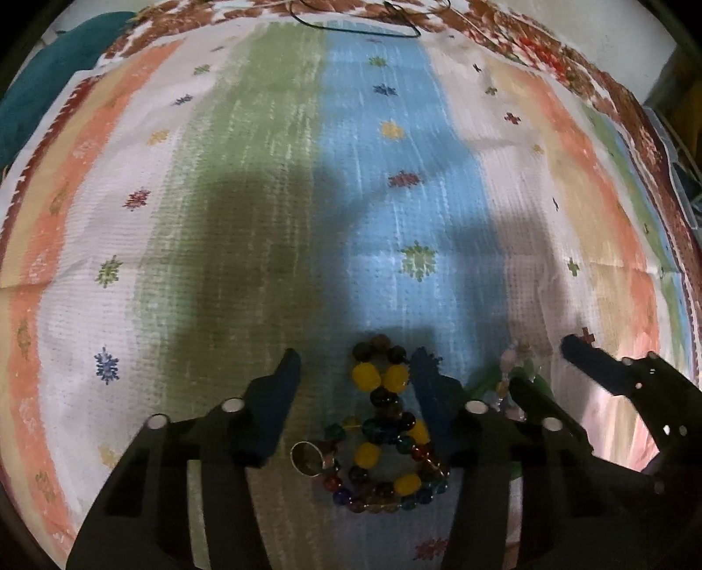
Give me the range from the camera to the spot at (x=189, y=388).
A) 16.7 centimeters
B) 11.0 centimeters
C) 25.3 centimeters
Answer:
B
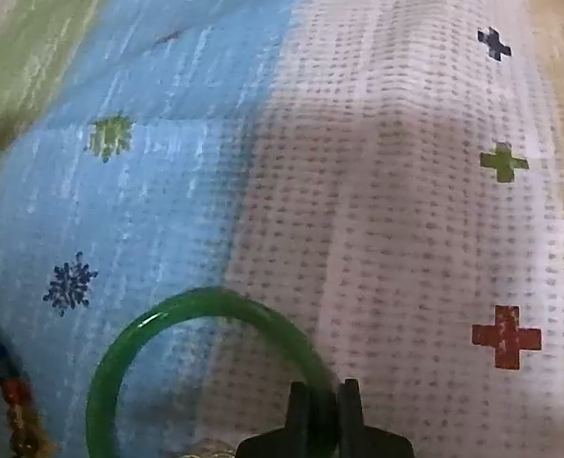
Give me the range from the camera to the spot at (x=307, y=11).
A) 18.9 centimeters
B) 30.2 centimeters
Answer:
A
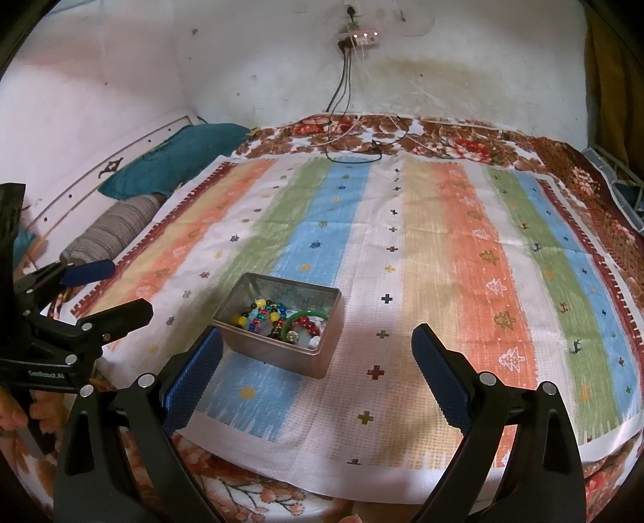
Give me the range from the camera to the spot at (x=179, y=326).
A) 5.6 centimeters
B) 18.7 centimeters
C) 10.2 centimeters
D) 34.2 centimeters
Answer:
D
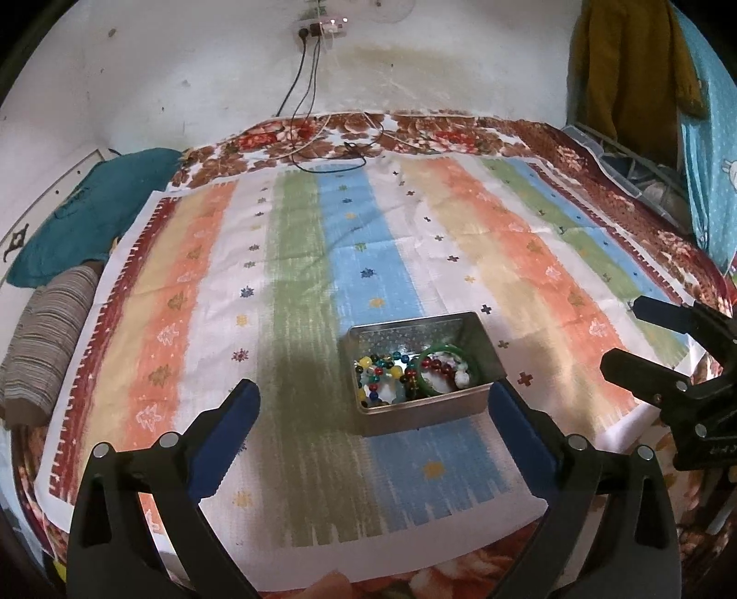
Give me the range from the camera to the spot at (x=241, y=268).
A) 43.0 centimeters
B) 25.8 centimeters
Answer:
A
